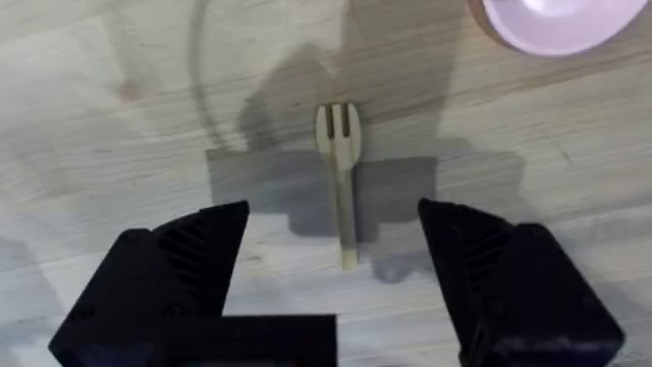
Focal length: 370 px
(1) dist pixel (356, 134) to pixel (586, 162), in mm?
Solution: around 133 mm
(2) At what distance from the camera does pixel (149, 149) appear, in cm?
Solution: around 21.9 cm
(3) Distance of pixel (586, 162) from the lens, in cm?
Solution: around 21.3 cm
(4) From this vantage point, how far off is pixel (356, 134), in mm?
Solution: around 209 mm
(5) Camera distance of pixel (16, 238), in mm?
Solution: around 250 mm
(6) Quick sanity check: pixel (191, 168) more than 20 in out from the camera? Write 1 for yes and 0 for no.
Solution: 0
